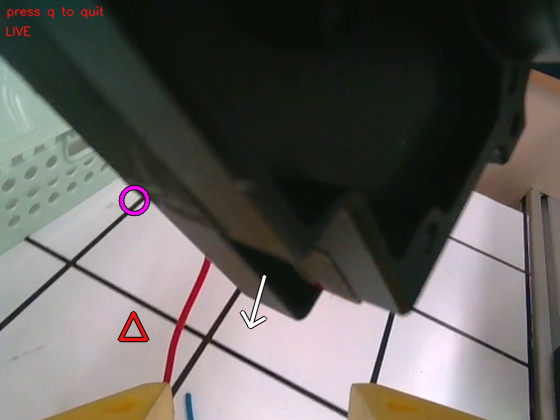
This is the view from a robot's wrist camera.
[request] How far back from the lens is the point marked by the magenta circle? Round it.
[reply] 12 inches.
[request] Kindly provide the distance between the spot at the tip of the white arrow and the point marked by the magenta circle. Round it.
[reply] 5 inches.
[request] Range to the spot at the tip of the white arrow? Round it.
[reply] 10 inches.
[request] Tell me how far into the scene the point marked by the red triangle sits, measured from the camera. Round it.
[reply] 10 inches.
